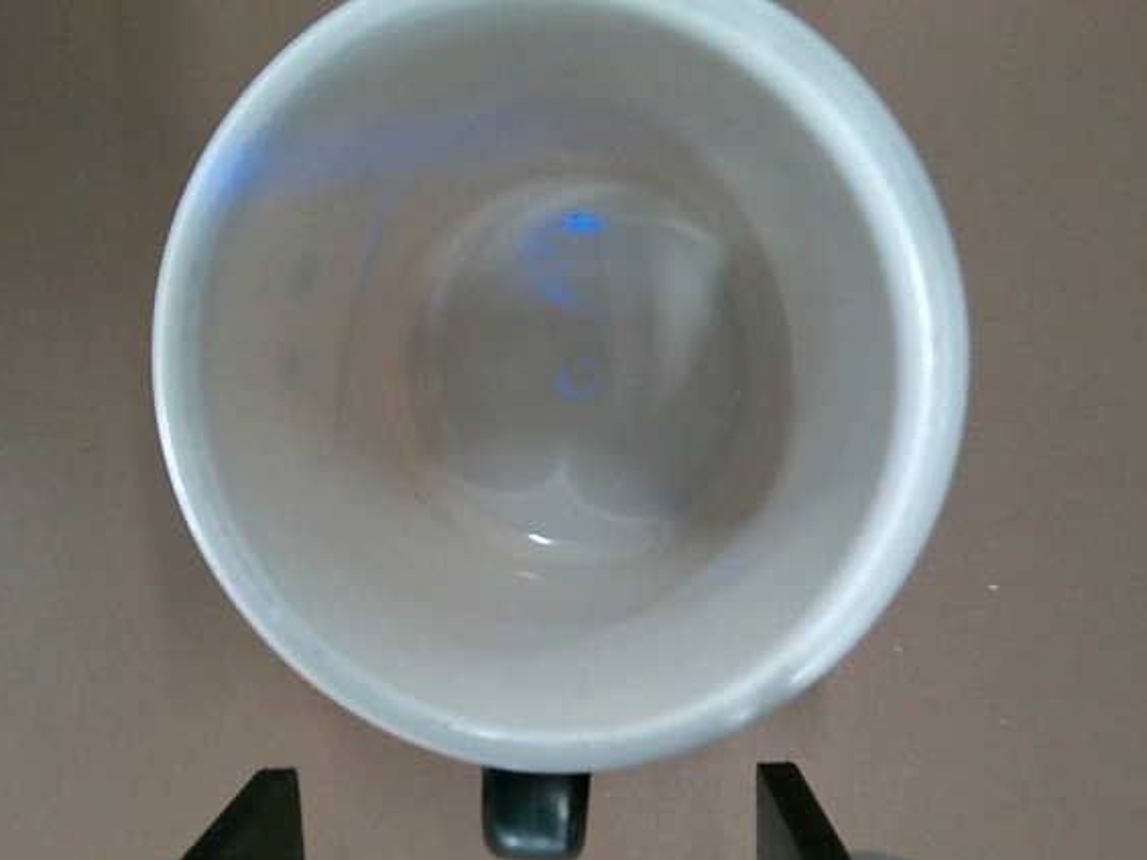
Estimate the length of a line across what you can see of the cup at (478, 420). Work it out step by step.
True span ≈ 9.7 cm
Edge pixels: (241, 611), (879, 100)
Apparent span = √((879 - 241)² + (611 - 100)²) = 817 px
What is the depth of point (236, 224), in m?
0.10
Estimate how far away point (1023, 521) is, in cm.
17.7
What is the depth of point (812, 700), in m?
0.19
